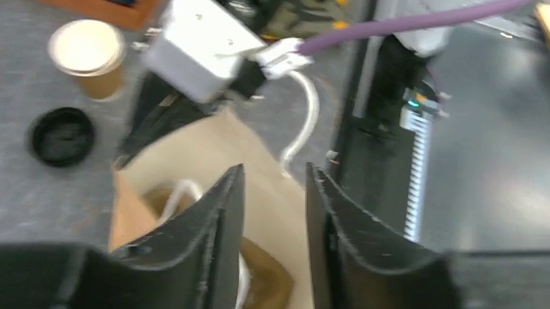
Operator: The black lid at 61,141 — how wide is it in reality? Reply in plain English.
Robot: Width-wise, the black lid at 61,141 comes in at 8.7 centimeters.
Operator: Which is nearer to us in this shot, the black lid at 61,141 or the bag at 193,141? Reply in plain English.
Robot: Between the black lid at 61,141 and the bag at 193,141, the one more in the foreground is the bag.
